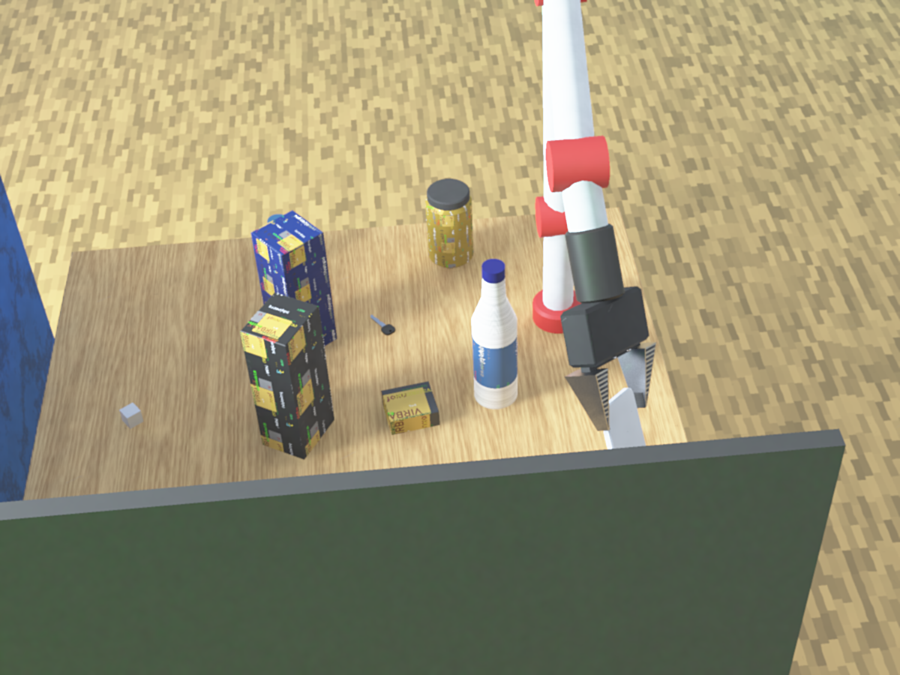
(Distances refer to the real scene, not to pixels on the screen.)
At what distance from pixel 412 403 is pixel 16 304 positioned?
0.678 m

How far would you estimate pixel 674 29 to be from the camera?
4094mm

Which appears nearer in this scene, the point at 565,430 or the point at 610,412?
the point at 610,412

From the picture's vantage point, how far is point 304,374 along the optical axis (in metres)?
1.687

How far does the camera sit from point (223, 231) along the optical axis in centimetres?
343.6

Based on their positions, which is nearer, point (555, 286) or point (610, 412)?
point (610, 412)

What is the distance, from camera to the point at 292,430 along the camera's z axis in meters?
1.728

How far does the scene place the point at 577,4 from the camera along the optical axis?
1.573 meters

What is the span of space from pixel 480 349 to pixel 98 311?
2.049ft

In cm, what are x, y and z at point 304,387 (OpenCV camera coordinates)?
(-18.7, 6.4, 170.0)

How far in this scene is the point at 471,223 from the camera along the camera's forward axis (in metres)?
2.003

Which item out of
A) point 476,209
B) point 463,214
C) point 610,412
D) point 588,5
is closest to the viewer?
point 610,412

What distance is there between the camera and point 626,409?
147.3 centimetres

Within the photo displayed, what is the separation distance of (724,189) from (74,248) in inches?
66.96

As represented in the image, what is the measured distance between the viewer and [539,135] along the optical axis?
12.146 feet

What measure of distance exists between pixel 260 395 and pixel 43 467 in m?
0.320

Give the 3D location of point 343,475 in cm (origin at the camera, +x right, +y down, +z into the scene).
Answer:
(-9.3, 12.0, 115.0)
